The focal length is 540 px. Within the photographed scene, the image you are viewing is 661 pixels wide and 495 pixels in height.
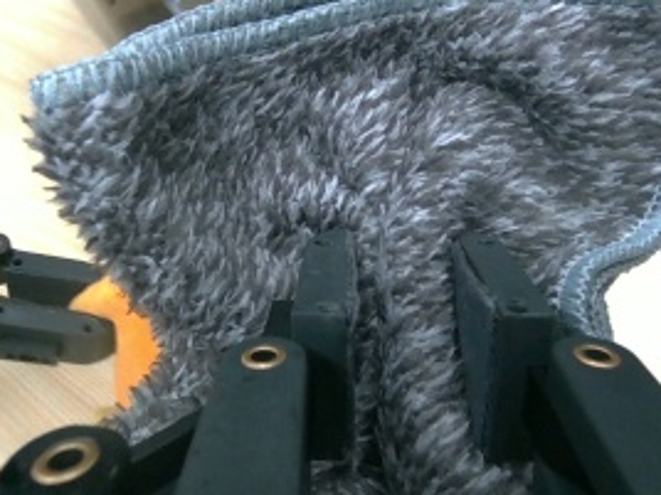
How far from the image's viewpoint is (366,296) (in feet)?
0.311

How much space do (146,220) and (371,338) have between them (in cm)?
4.3

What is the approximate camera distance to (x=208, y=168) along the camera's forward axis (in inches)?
3.80

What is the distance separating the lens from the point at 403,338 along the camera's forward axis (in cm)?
9.3

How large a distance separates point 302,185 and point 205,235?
0.80 inches

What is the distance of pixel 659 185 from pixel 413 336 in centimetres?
6.3

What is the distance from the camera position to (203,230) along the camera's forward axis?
0.316ft

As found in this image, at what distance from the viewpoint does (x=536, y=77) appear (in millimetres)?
100

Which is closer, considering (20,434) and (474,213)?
(474,213)

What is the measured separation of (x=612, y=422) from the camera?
0.057m

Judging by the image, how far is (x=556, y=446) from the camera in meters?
0.068

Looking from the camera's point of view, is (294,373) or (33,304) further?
(33,304)

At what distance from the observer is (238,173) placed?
9.9 centimetres

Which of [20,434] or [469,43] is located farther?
[20,434]

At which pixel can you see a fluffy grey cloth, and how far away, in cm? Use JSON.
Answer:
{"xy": [388, 136], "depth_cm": 10.6}

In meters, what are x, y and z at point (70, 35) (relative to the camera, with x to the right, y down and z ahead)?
(-0.219, -0.179, 0.456)

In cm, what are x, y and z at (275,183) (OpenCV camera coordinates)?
(-1.0, -1.2, 10.2)
